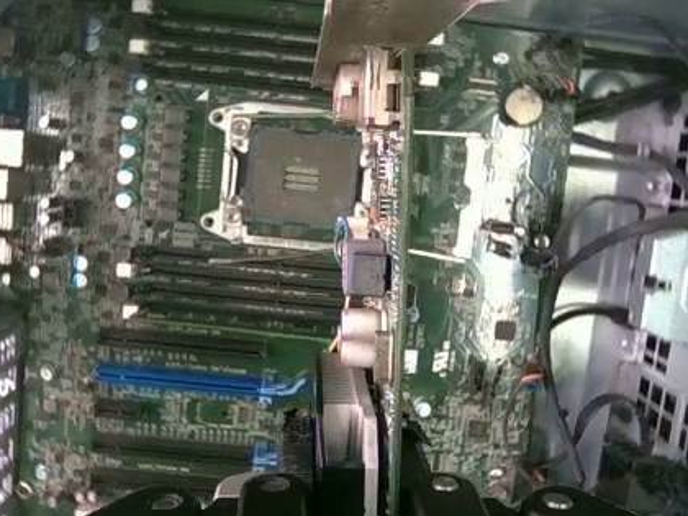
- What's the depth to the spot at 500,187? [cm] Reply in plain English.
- Looking through the camera, the spot at 500,187 is about 35 centimeters away.
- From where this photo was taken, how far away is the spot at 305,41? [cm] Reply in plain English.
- Relative to the camera, the spot at 305,41 sits at a depth of 33 centimeters.
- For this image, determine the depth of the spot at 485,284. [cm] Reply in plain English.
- The spot at 485,284 has a depth from the camera of 36 centimeters.
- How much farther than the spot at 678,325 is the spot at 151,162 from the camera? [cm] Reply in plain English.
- Relative to the camera, the spot at 151,162 is deeper than the spot at 678,325 by 6 centimeters.
